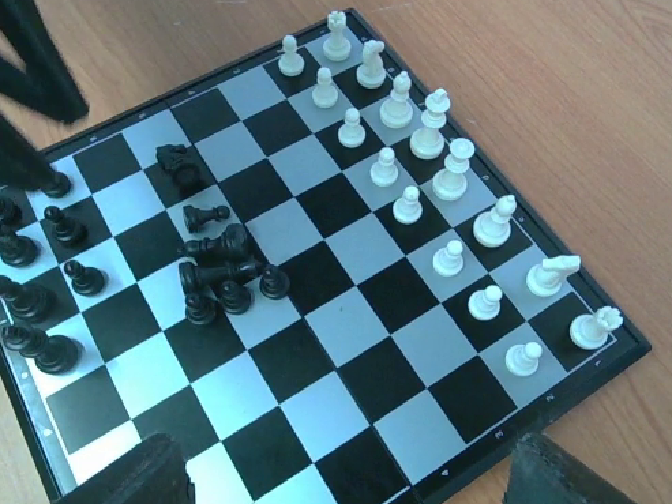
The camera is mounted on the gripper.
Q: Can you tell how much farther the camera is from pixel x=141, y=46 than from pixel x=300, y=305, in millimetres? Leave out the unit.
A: 97
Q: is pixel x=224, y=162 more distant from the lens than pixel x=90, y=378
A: Yes
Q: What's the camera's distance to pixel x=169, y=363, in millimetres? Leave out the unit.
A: 261
